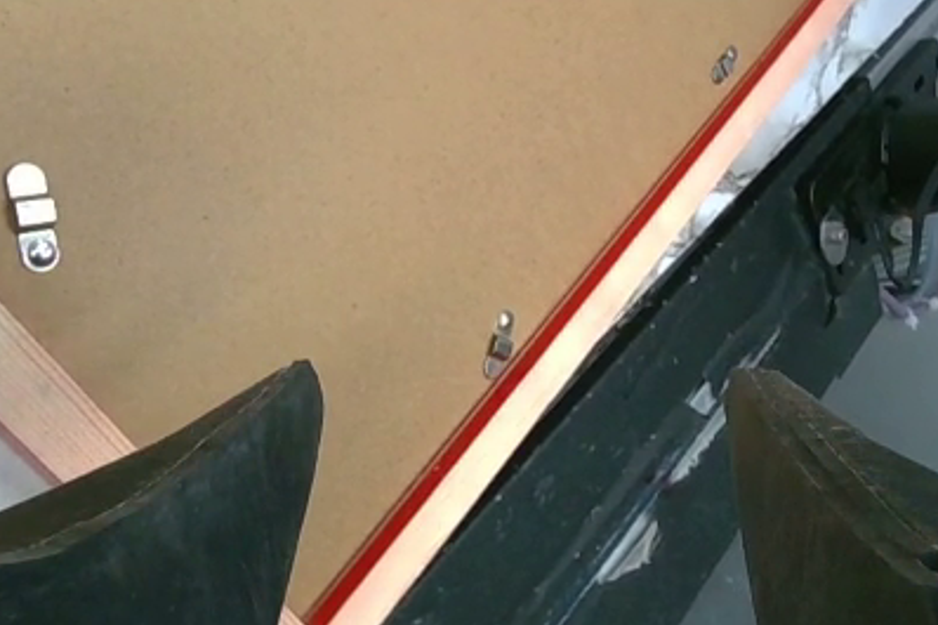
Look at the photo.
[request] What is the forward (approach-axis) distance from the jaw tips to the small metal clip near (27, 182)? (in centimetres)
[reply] 5.9 centimetres
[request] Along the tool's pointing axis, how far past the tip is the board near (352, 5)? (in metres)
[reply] 0.140 metres
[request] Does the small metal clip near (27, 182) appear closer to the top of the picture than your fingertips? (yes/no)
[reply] yes
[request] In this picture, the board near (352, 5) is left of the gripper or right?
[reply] left
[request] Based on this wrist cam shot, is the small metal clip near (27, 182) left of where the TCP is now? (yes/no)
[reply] yes
